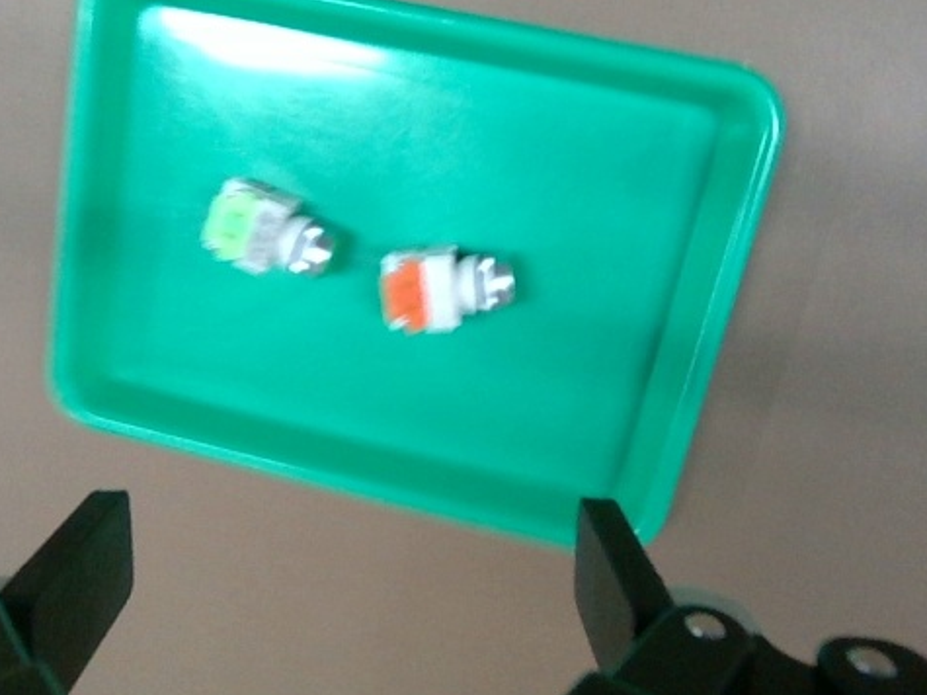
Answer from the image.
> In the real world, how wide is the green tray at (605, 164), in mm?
340 mm
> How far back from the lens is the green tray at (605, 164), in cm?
37.5 cm
